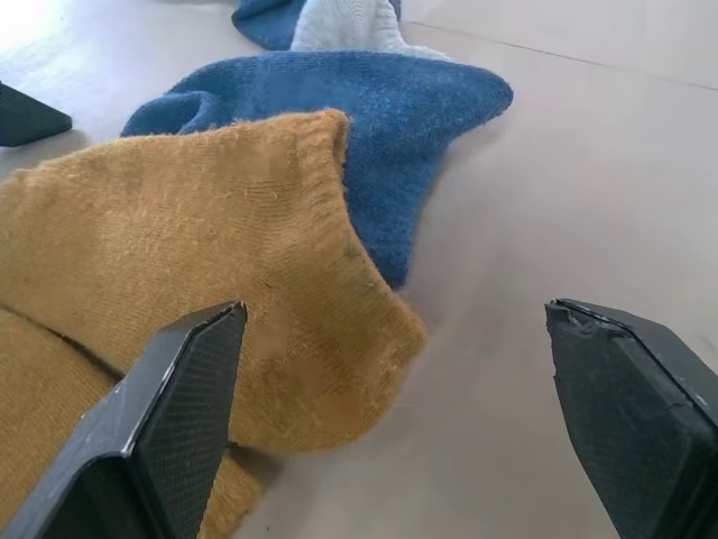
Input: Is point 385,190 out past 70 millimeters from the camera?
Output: yes
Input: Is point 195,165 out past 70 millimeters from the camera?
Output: yes
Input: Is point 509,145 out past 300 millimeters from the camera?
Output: no
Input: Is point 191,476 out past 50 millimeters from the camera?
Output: yes
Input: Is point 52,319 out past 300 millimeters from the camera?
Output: no
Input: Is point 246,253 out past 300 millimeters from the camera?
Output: no
